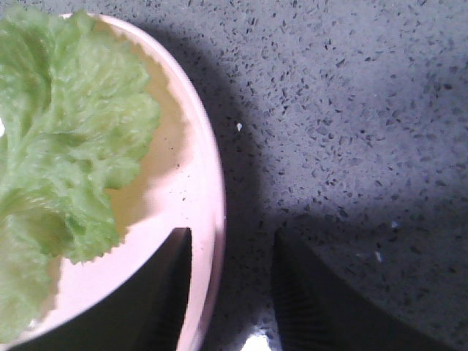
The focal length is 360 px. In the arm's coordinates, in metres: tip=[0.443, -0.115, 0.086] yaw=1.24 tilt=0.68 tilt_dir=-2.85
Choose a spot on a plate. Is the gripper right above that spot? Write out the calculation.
Plate: at (178, 190)
Going straight down, the gripper lands at: (260, 251)
Offset right in the image: about -0.035 m
Offset up in the image: about 0.024 m
Image right, in the arm's axes = (cos(yaw), sin(yaw)) = (cos(1.24), sin(1.24)) = (0.325, 0.946)
Image up, in the arm's axes = (-sin(yaw), cos(yaw)) = (-0.946, 0.325)
Move = offset right * image right + offset up * image up = -0.035 * (0.325, 0.946) + 0.024 * (-0.946, 0.325) = (-0.034, -0.025) m
Goal = tip + move = (0.443, -0.115) + (-0.034, -0.025) = (0.409, -0.140) m
Length of the move = sqrt((-0.034)^2 + (-0.025)^2) = 0.042 m
Lined up (within 0.02 m)? 0.042 >= 0.02, so no
